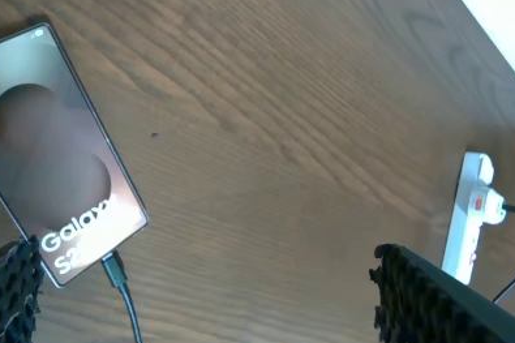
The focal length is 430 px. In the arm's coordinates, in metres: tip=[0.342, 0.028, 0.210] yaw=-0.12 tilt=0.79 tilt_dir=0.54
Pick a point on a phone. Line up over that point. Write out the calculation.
Phone: pixel (9, 91)
Where the gripper would land: (2, 169)
Error right in the image ~ 0.003 m
Error up in the image ~ 0.048 m
Image right, in the arm's axes = (cos(yaw), sin(yaw)) = (cos(-0.12), sin(-0.12)) = (0.993, -0.120)
Image up, in the arm's axes = (-sin(yaw), cos(yaw)) = (0.120, 0.993)
Move = error right * image right + error up * image up = 0.003 * (0.993, -0.120) + 0.048 * (0.120, 0.993) = (0.009, 0.047) m
Target = tip + move = (0.342, 0.028) + (0.009, 0.047) = (0.351, 0.075) m
Length of the move = sqrt(0.009**2 + 0.047**2) = 0.048 m
Lined up already (within 0.02 m)? 0.048 >= 0.02, so no
